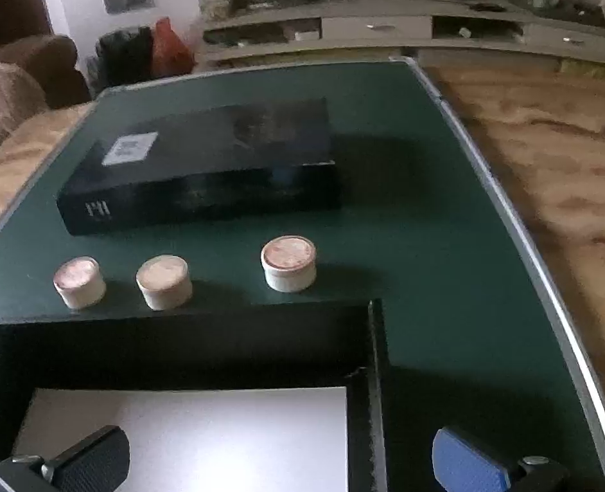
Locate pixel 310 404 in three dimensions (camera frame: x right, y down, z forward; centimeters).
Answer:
(0.5, 9.1, 26.8)

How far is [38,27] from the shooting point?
1.98 m

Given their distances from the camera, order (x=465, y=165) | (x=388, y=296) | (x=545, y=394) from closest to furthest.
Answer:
1. (x=545, y=394)
2. (x=388, y=296)
3. (x=465, y=165)

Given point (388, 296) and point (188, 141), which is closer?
point (388, 296)

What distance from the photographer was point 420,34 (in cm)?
178.4

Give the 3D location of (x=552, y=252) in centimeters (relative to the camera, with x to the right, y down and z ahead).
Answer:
(21.5, -0.1, 37.6)

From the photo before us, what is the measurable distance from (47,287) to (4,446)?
162mm

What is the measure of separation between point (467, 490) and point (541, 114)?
65.1cm

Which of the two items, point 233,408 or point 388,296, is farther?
point 388,296

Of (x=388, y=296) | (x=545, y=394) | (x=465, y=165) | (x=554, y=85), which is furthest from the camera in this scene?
(x=554, y=85)

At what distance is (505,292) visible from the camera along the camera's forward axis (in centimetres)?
33.0

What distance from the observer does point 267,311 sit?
25.6 centimetres

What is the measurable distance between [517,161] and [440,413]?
355 mm

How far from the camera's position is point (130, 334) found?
26.6cm

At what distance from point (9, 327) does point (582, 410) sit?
0.37 meters

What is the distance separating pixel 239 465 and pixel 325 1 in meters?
2.05

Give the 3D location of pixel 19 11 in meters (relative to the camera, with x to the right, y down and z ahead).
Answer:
(-1.394, -1.258, 1.925)

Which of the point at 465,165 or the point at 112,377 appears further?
the point at 465,165

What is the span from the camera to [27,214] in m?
0.49

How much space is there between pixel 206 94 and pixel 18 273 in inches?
16.37

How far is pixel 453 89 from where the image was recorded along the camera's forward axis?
689 millimetres

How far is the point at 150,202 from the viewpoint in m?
0.42

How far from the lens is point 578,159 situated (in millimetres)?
510
